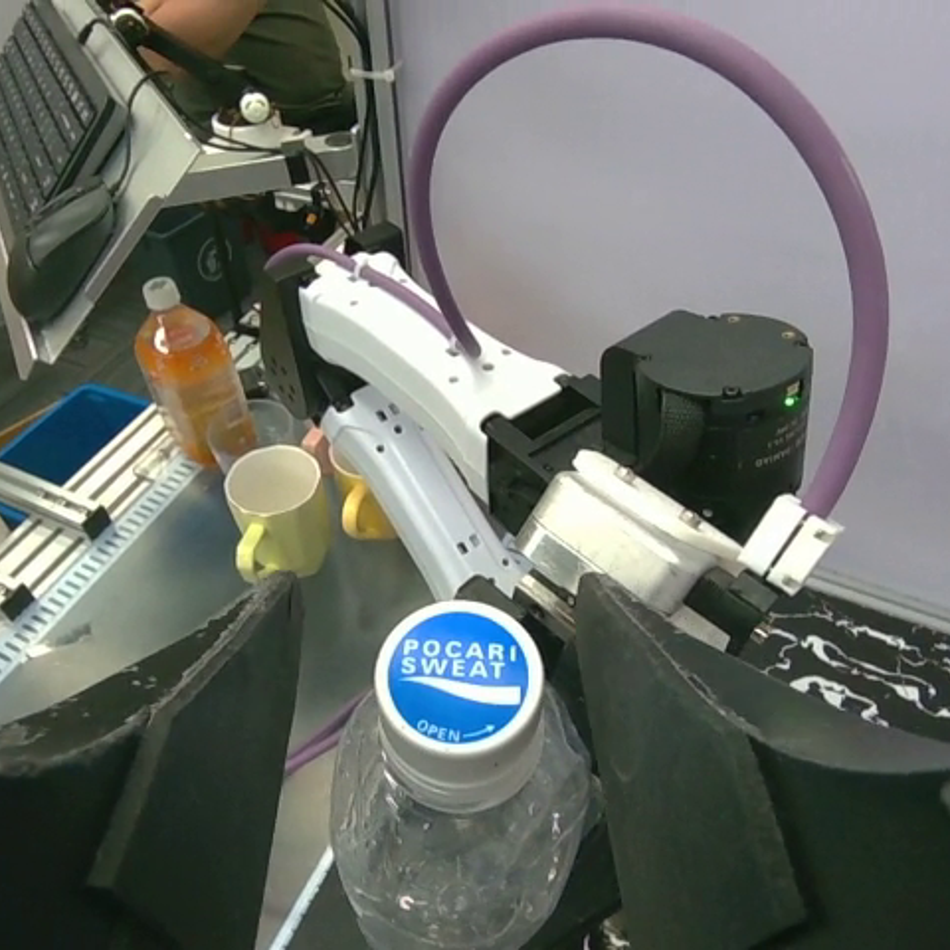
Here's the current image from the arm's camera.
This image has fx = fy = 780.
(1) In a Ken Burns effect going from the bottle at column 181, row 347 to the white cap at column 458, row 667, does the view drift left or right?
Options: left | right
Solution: right
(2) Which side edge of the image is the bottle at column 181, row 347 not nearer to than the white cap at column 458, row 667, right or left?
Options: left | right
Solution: right
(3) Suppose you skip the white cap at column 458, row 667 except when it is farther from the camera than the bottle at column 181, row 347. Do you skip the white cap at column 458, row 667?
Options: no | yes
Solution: yes
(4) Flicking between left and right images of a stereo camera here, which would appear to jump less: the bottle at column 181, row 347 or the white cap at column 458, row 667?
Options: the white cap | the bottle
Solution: the bottle
